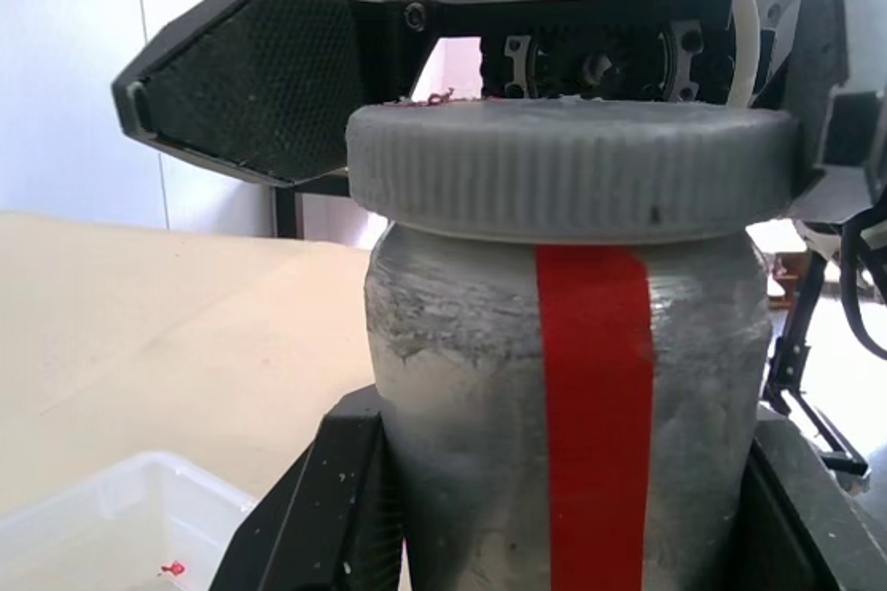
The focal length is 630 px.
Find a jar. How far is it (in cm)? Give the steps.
Location: (570, 502)
Opposite edges: (384, 419), (754, 419)
Size in pixels = 754 - 384 = 370 px
Real size ~ 4.1 cm
Distance = focal length * real size / size in pixels = 630 * 4.1 / 370 = 7.0 cm
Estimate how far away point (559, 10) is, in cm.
11.7
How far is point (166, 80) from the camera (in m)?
0.079
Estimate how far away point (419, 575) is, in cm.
8.0
